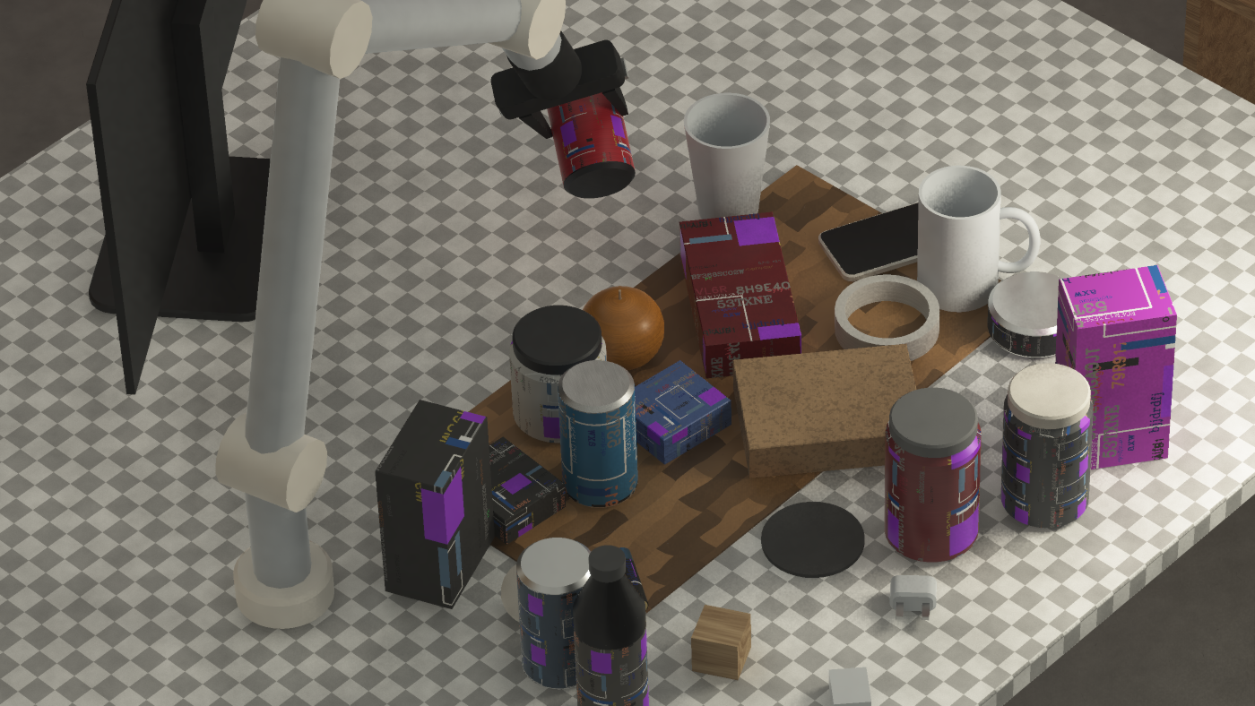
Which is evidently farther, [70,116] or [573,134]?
[70,116]

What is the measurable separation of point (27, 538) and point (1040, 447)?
88.2cm

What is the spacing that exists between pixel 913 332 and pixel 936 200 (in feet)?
0.43

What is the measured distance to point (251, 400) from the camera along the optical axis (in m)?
4.18

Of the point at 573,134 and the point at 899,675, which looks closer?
the point at 899,675

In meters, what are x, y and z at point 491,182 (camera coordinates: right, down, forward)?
(-0.127, -0.160, 4.725)

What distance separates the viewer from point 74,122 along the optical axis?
5738 millimetres

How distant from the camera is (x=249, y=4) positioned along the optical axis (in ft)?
19.31

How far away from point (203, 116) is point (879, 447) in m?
0.68

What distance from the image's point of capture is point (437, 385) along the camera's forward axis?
14.839ft

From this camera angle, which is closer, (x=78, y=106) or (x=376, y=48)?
(x=376, y=48)

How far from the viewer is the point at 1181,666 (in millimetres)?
5069

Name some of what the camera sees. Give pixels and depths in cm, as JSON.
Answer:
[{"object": "bottle", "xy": [610, 635], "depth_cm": 410.9}, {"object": "mug", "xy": [965, 236], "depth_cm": 451.1}]

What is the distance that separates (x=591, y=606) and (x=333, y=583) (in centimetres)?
32.6

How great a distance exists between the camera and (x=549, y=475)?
14.398ft

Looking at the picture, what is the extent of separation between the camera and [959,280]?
454.6 centimetres

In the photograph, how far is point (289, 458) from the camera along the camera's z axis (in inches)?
164.83

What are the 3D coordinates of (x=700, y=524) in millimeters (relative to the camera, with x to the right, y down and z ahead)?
(63, 149, 4381)
